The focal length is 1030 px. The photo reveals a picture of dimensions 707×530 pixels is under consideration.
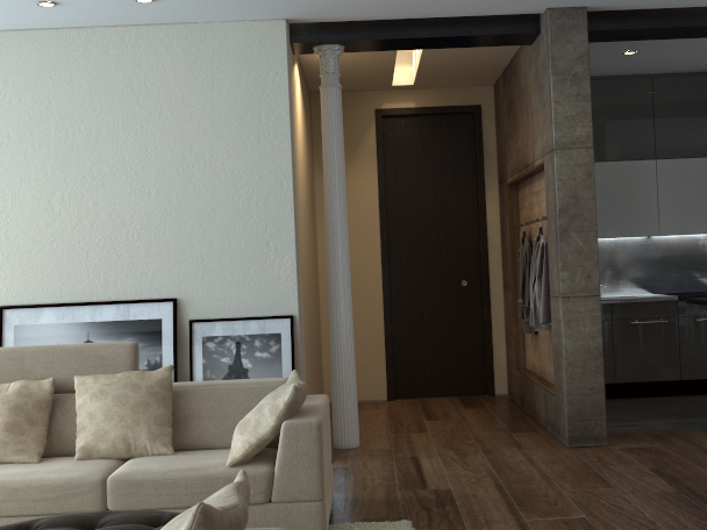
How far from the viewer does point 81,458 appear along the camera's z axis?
514cm

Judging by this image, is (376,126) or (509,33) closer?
(509,33)

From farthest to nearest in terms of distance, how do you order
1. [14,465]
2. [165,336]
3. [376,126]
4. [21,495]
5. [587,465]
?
1. [376,126]
2. [165,336]
3. [587,465]
4. [14,465]
5. [21,495]

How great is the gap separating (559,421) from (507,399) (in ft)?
7.91

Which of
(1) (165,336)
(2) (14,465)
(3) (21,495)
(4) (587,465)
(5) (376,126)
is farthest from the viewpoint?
(5) (376,126)

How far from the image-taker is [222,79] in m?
7.00

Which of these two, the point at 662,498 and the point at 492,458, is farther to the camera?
the point at 492,458

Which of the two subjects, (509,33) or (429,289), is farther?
(429,289)

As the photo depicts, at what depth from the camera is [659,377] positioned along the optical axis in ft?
30.2

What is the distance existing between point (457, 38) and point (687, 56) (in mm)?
2638

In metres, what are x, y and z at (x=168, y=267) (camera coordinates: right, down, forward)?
(-1.25, 0.02, 7.00)

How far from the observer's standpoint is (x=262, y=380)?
220 inches

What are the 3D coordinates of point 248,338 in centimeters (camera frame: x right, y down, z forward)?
(-70, 50, 695)

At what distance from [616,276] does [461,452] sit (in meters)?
3.72

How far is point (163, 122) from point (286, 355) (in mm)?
1777

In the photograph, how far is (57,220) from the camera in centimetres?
701

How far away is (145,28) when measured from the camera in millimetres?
7008

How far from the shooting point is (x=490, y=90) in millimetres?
9896

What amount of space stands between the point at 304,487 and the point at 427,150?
572 centimetres

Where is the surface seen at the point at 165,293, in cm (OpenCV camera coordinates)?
(-126, 19, 700)

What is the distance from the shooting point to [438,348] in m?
9.98

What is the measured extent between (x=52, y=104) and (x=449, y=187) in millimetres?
4212

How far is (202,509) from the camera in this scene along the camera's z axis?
7.51ft
